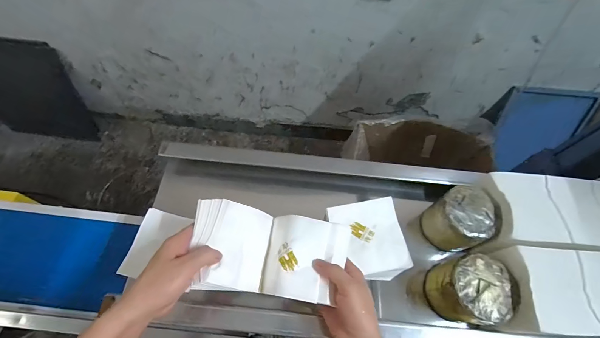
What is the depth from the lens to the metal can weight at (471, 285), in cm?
44.8
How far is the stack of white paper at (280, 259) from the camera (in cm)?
39.4
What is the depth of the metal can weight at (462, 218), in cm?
50.1
